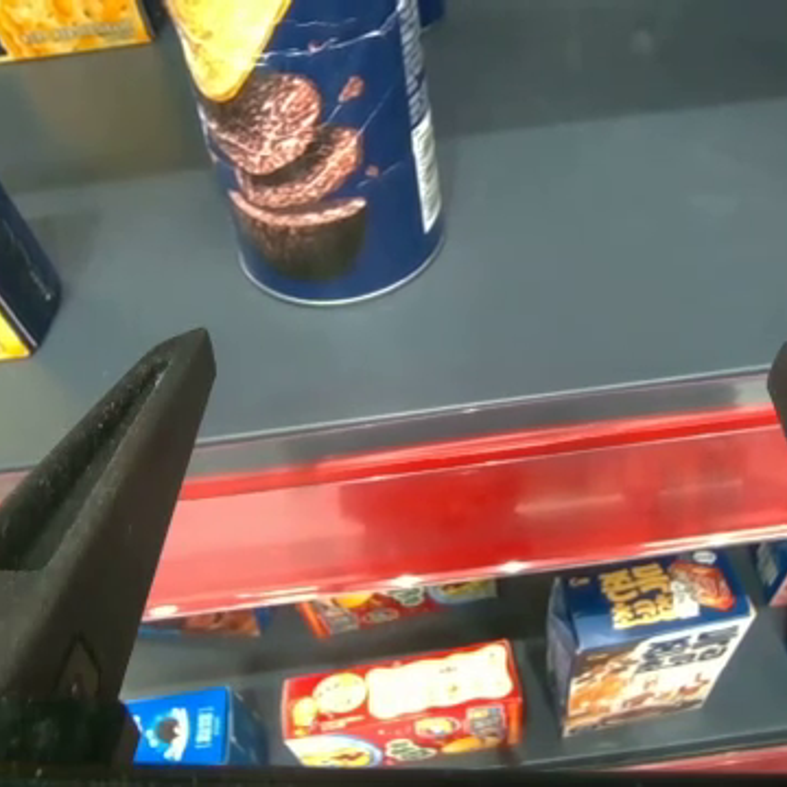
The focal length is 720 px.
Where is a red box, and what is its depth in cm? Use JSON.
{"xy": [414, 709], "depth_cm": 44.8}
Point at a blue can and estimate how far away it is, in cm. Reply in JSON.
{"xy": [307, 66], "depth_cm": 16.3}
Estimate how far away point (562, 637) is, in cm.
42.2
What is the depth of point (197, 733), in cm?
44.5
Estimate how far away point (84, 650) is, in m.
0.081
